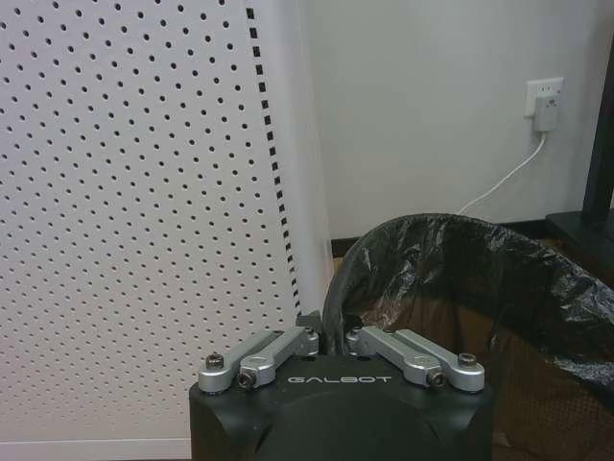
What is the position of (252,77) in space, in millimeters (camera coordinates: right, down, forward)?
(-46, -131, 313)

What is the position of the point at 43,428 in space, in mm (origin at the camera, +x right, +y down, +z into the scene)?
(-360, 264, 508)

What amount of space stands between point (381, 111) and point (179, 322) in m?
0.746

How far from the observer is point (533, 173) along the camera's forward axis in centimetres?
99.3

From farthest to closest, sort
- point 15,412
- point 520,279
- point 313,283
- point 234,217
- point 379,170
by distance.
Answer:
1. point 379,170
2. point 15,412
3. point 313,283
4. point 234,217
5. point 520,279

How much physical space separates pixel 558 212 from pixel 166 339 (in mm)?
1025

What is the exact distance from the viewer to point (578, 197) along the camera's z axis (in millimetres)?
1006

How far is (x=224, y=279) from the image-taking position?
1.288 feet

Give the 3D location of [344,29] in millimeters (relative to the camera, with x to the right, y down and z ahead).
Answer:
(85, -480, 877)

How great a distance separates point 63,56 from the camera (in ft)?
1.033

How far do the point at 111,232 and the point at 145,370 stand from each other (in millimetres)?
180

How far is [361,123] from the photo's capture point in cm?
96.6

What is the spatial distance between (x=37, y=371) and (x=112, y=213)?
260mm

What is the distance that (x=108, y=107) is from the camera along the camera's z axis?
1.081 feet

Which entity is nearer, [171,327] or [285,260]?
[285,260]

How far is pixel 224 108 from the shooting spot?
32.3cm

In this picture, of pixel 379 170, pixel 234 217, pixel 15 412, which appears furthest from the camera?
pixel 379 170

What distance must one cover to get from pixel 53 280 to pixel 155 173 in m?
0.184

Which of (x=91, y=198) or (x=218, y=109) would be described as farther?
(x=91, y=198)

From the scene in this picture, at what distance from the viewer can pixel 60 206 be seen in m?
0.372

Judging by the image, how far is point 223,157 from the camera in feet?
1.118

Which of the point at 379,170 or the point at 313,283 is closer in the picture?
the point at 313,283

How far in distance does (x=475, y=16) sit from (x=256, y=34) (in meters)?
0.768
